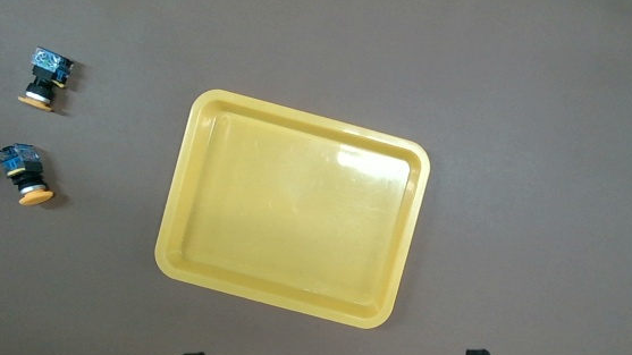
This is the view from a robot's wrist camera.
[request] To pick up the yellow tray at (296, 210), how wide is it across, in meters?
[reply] My estimate is 0.34 m.
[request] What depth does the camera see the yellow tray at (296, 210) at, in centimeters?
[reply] It's roughly 62 cm from the lens.
